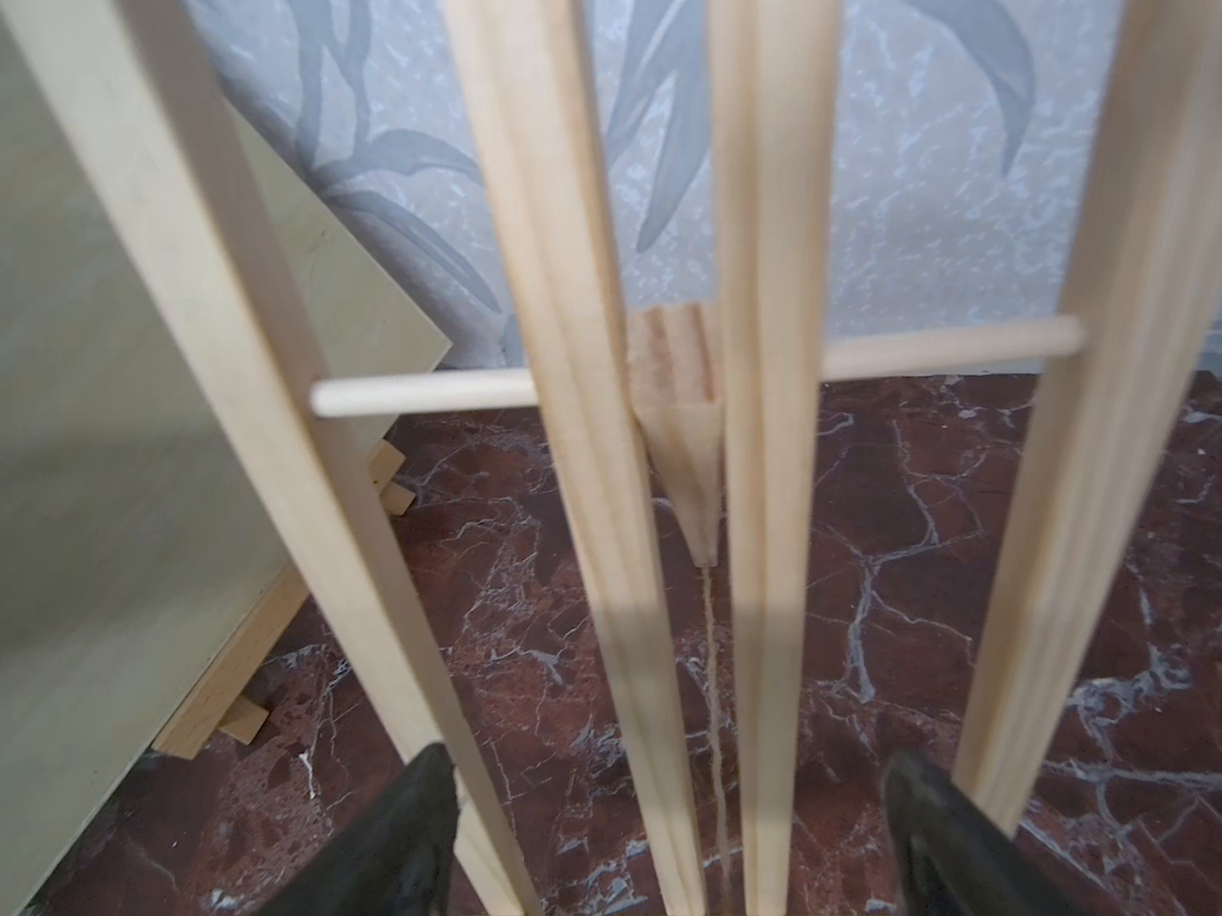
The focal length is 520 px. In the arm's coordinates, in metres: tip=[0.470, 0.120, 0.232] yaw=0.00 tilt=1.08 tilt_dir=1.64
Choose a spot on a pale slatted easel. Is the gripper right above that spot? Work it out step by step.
Pale slatted easel: pixel (1206, 69)
Going straight down, the gripper lands at: (696, 802)
Error right in the picture ≈ 0.076 m
Error up in the picture ≈ 0.062 m
Picture right, in the arm's axes = (cos(yaw), sin(yaw)) = (cos(0.00), sin(0.00)) = (1.000, 0.000)
Picture up, in the arm's axes = (-sin(yaw), cos(yaw)) = (0.000, 1.000)
Move = error right × picture right + error up × picture up = 0.076 × (1.000, 0.000) + 0.062 × (0.000, 1.000) = (0.076, 0.062) m
Target = tip + move = (0.470, 0.120) + (0.076, 0.062) = (0.546, 0.182) m
Length of the move = √(0.076² + 0.062²) = 0.098 m
Lined up (within 0.02 m)? 0.098 ≥ 0.02, so no
